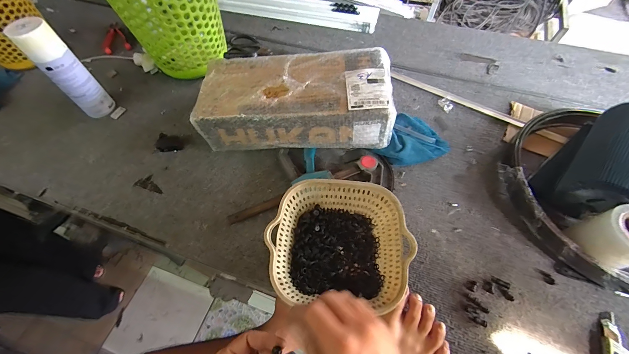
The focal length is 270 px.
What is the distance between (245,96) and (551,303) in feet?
2.05

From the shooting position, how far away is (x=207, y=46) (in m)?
0.65

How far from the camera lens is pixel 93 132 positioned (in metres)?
0.64

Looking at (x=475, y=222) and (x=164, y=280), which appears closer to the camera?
(x=475, y=222)

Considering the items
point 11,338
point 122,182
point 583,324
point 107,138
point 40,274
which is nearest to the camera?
point 583,324

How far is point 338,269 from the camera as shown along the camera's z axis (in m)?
0.44

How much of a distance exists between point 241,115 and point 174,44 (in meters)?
0.29

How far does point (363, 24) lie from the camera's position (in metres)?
0.82

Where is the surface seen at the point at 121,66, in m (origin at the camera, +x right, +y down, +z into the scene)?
(-0.538, -0.307, 0.749)

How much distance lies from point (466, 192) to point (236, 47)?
0.71 metres

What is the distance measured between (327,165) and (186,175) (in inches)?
11.60

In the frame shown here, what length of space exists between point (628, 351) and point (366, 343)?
44.3 cm

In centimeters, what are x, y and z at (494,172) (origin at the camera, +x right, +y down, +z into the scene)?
(37.0, -0.8, 55.2)

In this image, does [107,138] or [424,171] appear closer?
[424,171]

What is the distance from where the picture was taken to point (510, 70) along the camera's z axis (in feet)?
2.40

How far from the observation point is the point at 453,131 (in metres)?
0.61

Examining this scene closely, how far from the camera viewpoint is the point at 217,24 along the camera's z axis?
65.3cm

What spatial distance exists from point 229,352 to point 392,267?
0.817ft

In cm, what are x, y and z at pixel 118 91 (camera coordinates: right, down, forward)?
(-50.9, -22.1, 69.7)

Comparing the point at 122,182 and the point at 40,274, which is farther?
the point at 40,274

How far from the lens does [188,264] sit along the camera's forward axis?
1.55m

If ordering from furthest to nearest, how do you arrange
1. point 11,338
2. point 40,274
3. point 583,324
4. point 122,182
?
point 11,338 > point 40,274 > point 122,182 > point 583,324

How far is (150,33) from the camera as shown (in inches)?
22.77
